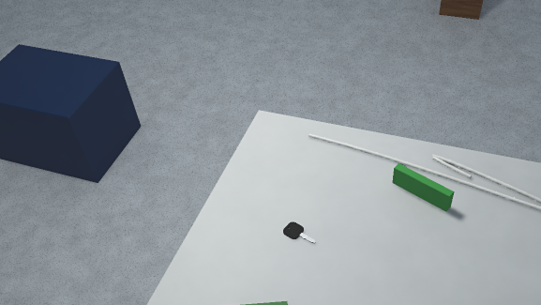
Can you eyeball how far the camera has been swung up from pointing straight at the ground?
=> ~45 deg
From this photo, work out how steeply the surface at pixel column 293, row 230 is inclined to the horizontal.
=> ~1 deg
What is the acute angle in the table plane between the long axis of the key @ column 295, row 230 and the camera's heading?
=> ~47 deg
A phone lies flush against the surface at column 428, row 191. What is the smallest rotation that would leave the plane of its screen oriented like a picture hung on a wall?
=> ~1 deg
